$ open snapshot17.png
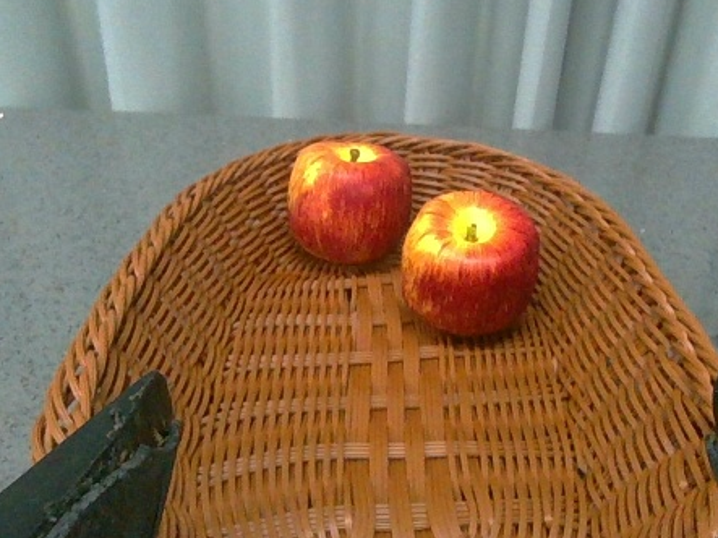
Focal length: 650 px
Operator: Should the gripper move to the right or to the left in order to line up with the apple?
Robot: right
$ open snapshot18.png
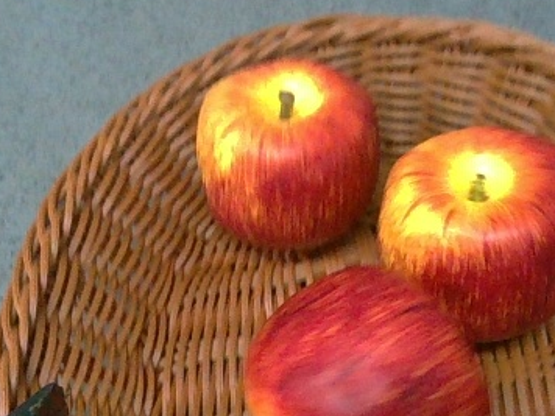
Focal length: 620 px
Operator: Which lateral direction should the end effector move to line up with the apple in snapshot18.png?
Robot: right
